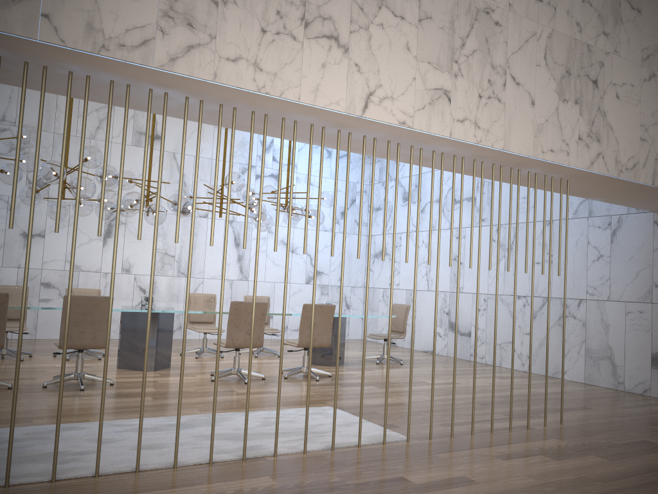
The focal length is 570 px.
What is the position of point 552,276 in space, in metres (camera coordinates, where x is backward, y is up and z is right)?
(-9.17, -0.48, 3.59)

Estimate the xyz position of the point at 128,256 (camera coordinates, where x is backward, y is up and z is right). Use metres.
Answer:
(-11.03, -0.19, -3.89)

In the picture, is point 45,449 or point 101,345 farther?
point 101,345

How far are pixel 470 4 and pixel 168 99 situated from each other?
8.68ft

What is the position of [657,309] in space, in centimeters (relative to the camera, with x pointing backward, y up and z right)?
(-767, -84, 442)

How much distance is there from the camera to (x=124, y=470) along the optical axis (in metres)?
3.59

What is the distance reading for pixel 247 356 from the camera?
942cm

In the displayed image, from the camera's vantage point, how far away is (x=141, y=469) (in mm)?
3636

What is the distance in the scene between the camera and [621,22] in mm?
5888

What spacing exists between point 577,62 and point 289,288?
331 inches

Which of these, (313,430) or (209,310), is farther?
(209,310)

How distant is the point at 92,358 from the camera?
826 centimetres

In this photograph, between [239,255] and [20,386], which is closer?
[20,386]

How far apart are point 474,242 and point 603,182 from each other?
15.4ft

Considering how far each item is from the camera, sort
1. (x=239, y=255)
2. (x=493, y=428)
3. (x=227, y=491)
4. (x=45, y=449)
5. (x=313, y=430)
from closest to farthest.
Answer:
(x=227, y=491)
(x=45, y=449)
(x=313, y=430)
(x=493, y=428)
(x=239, y=255)

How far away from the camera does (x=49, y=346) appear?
30.6 ft

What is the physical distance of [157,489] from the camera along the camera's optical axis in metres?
3.33

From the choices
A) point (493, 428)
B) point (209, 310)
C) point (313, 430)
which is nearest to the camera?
point (313, 430)

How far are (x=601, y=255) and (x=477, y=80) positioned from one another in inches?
190

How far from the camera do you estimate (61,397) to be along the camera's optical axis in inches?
133

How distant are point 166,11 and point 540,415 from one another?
5.24 meters

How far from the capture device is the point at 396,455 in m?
4.28

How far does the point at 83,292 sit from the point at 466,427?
6077mm
